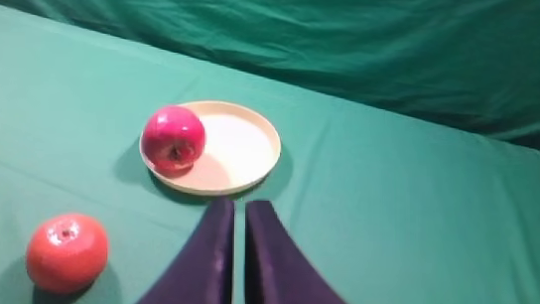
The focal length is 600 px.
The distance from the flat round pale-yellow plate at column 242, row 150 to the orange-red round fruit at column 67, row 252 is 0.247 m.
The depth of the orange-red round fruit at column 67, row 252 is 0.445 m.
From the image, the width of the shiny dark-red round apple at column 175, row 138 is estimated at 0.060 m.
